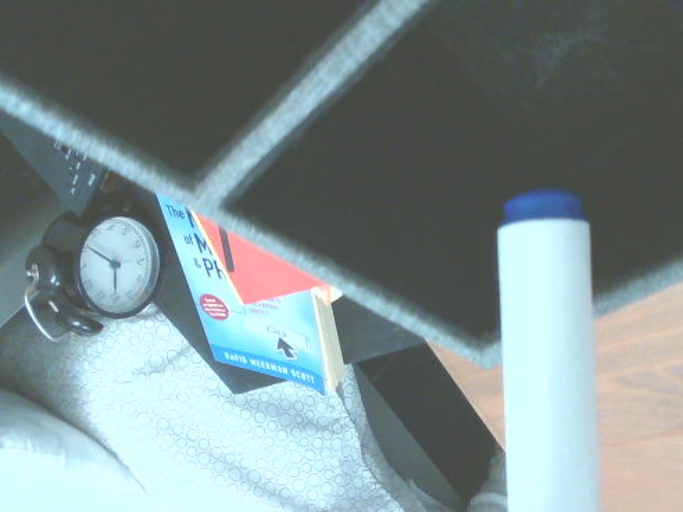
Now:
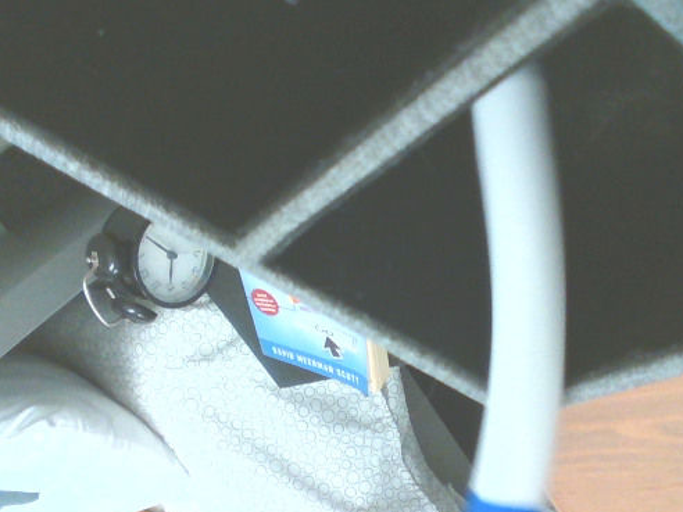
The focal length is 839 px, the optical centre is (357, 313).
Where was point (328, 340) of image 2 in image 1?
[280, 341]
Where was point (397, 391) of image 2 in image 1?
[353, 391]
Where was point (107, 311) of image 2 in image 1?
[51, 325]
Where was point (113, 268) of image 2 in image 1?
[54, 280]
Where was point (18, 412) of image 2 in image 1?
out of view
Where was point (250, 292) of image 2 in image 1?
[198, 297]
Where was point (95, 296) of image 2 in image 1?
[37, 311]
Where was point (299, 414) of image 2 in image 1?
[255, 420]
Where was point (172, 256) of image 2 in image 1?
[116, 265]
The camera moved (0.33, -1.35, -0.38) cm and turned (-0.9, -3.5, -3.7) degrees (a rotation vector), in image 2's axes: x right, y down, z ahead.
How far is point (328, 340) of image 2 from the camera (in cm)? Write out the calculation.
Same point in image 1: (280, 341)
Lens distortion: small
With the camera's turn undone = (280, 341) rotated by (0.9, 3.5, 3.7) degrees = (330, 324)
Parallax in y = 324 - 340 = -16 px
Pixels from centre = 324 - 313 = 11 px
Depth = (focal length × move down - pixels from centre × move ahead) / parallax = (839 × (-1.35) - 11 × (-0.38)) / (-16) = (-1132.65 - (-4.18)) / (-16) = -1128.47 / (-16) = 70.5 cm
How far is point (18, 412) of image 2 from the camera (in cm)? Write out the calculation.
Same point in image 1: out of view, so can't triangulate
Depth by eye ≈ 81.8 cm
